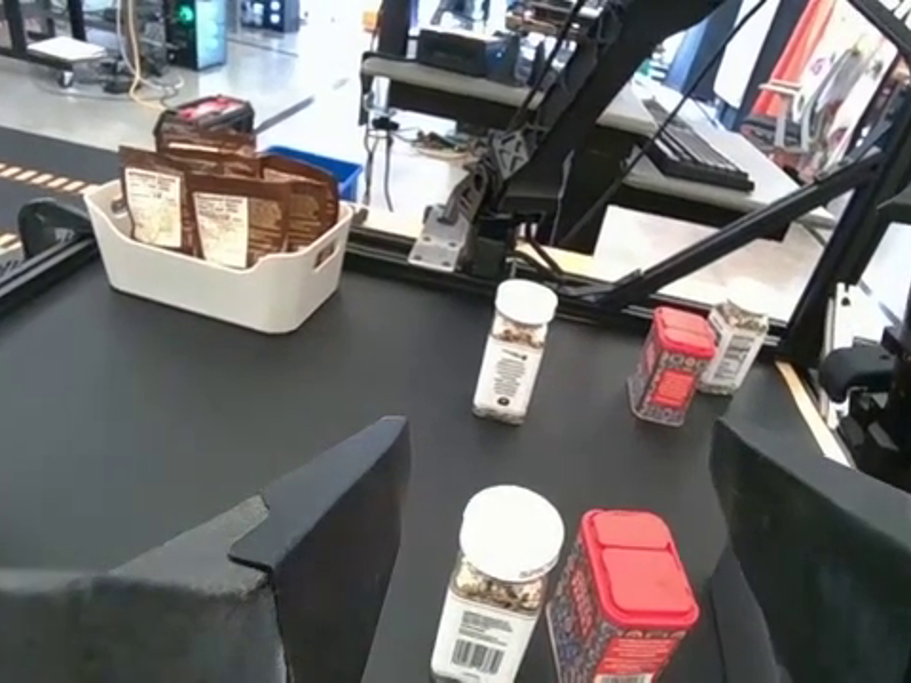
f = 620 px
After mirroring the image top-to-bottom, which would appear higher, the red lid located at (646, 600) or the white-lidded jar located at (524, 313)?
the red lid
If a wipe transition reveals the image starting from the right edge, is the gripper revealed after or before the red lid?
after
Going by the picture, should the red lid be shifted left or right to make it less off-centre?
left
